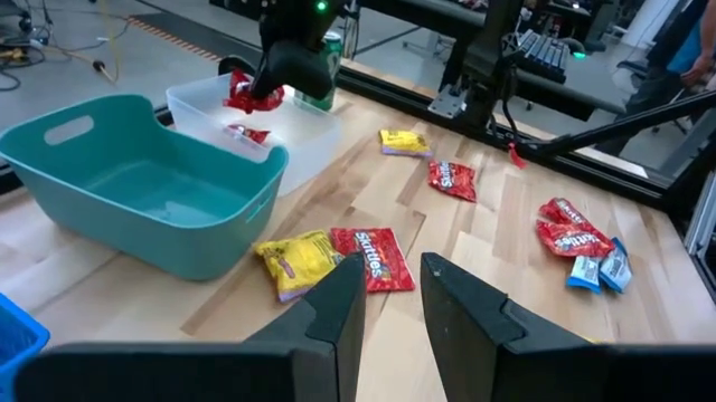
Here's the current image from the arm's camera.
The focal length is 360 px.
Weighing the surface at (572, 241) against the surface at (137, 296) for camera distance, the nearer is the surface at (137, 296).
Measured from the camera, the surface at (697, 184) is 56.5cm away.
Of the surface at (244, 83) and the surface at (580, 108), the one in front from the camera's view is the surface at (244, 83).
